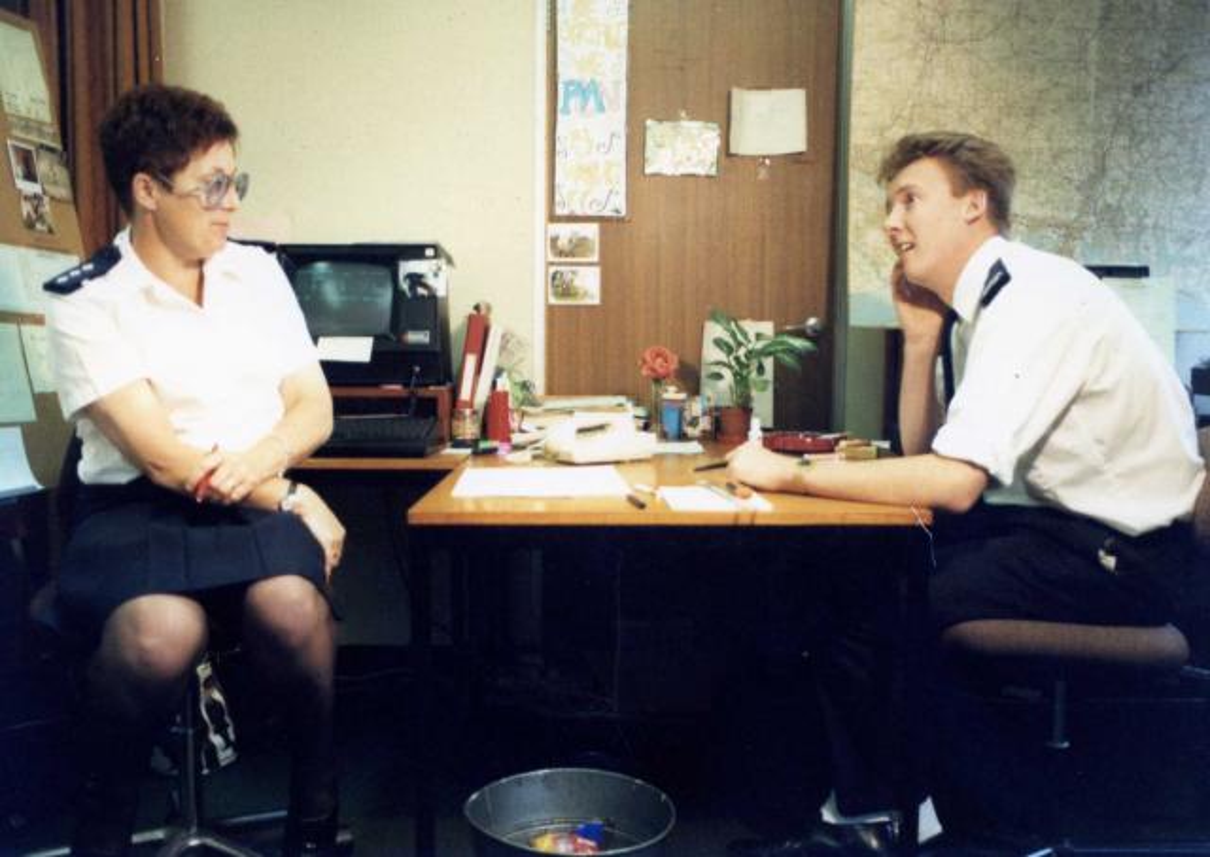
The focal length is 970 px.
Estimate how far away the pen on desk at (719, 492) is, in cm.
166.7
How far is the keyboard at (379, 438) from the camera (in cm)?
220.5
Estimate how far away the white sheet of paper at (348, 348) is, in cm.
241.8
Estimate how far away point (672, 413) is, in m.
2.49
